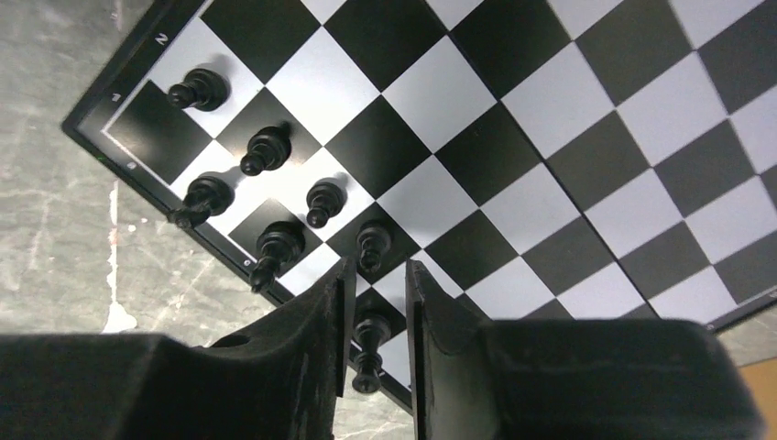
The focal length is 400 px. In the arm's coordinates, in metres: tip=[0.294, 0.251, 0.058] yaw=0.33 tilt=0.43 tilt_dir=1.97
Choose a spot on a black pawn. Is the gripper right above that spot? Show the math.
Black pawn: pixel (201, 93)
Where the gripper would land: (384, 235)
Error right in the image ≈ -0.066 m
Error up in the image ≈ 0.061 m
Image right, in the arm's axes = (cos(yaw), sin(yaw)) = (cos(0.33), sin(0.33)) = (0.946, 0.324)
Image up, in the arm's axes = (-sin(yaw), cos(yaw)) = (-0.324, 0.946)
Move = error right * image right + error up * image up = -0.066 * (0.946, 0.324) + 0.061 * (-0.324, 0.946) = (-0.082, 0.036) m
Goal = tip + move = (0.294, 0.251) + (-0.082, 0.036) = (0.212, 0.287) m
Length of the move = sqrt((-0.082)^2 + 0.036^2) = 0.090 m
Lined up (within 0.02 m)? 0.090 >= 0.02, so no
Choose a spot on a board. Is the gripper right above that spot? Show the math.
Board: pixel (546, 132)
Where the gripper would land: (384, 235)
Error right in the image ≈ 0.064 m
Error up in the image ≈ 0.045 m
Image right, in the arm's axes = (cos(yaw), sin(yaw)) = (cos(0.33), sin(0.33)) = (0.946, 0.324)
Image up, in the arm's axes = (-sin(yaw), cos(yaw)) = (-0.324, 0.946)
Move = error right * image right + error up * image up = 0.064 * (0.946, 0.324) + 0.045 * (-0.324, 0.946) = (0.046, 0.063) m
Goal = tip + move = (0.294, 0.251) + (0.046, 0.063) = (0.340, 0.314) m
Length of the move = sqrt(0.046^2 + 0.063^2) = 0.078 m
Lined up (within 0.02 m)? 0.078 >= 0.02, so no
